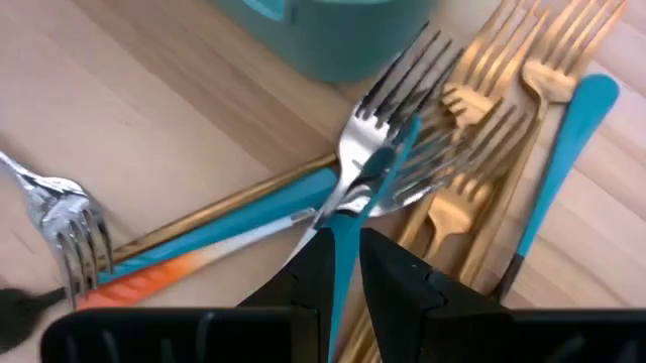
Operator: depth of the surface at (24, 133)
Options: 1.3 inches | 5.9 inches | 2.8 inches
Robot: 5.9 inches
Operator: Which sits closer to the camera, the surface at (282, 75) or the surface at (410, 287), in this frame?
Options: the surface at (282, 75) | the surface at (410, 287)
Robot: the surface at (410, 287)
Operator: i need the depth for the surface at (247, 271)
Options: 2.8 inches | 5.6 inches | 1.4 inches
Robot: 5.6 inches
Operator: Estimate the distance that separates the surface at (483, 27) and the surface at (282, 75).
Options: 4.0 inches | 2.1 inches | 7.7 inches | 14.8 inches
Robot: 4.0 inches
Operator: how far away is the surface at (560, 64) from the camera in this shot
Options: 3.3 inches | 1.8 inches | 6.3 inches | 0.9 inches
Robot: 6.3 inches
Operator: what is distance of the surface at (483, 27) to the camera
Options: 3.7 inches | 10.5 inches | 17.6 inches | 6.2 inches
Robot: 6.2 inches
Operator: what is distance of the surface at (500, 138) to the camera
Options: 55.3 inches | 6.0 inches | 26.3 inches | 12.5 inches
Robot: 6.0 inches
